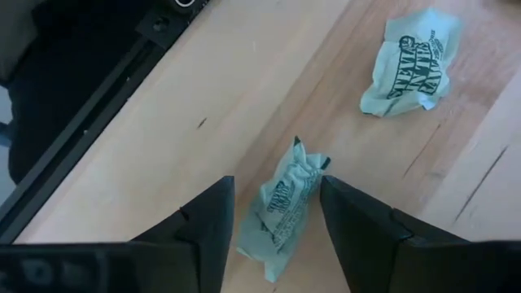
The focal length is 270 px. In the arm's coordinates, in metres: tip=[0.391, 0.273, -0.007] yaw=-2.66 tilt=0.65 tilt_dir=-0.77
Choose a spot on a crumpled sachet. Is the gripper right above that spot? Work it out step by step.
Crumpled sachet: at (284, 203)
Spot straight below the gripper: (284, 189)
Error right in the image ≈ 0.001 m
Error up in the image ≈ -0.005 m
Image right, in the arm's axes = (cos(yaw), sin(yaw)) = (cos(-2.66), sin(-2.66)) = (-0.886, -0.463)
Image up, in the arm's axes = (-sin(yaw), cos(yaw)) = (0.463, -0.886)
Move = error right * image right + error up * image up = 0.001 * (-0.886, -0.463) + (-0.005) * (0.463, -0.886) = (-0.003, 0.004) m
New position = tip + move = (0.391, 0.273) + (-0.003, 0.004) = (0.388, 0.277) m
Distance to move = sqrt((-0.003)^2 + 0.004^2) = 0.005 m
Lined up (within 0.02 m)? 0.005 < 0.02, so yes
